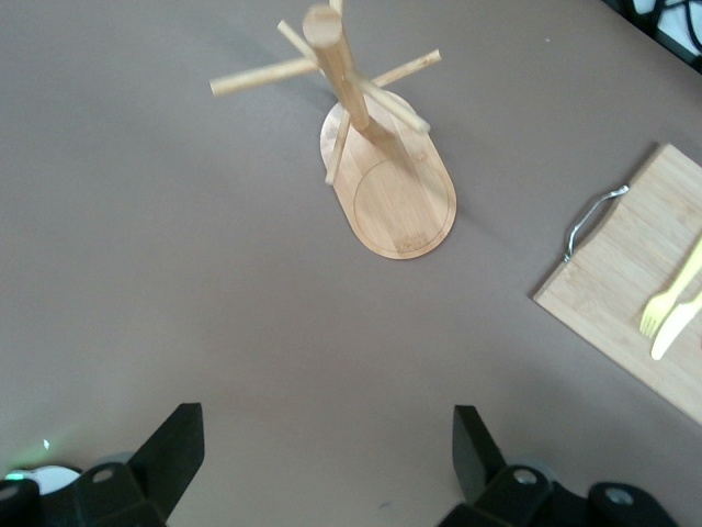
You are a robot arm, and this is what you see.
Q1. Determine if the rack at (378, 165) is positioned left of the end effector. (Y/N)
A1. N

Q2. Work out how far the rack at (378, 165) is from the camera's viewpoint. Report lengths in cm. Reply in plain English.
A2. The camera sees the rack at (378, 165) at a depth of 53.5 centimetres.

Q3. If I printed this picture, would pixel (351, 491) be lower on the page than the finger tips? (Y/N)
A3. Y.

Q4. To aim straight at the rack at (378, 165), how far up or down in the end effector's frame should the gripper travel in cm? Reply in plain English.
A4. In tool coordinates, the vertical delta from the gripper's pointing axis to the rack at (378, 165) is 15.8 centimetres up.

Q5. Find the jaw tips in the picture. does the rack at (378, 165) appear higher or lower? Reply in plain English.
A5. The rack at (378, 165) is higher in the picture.

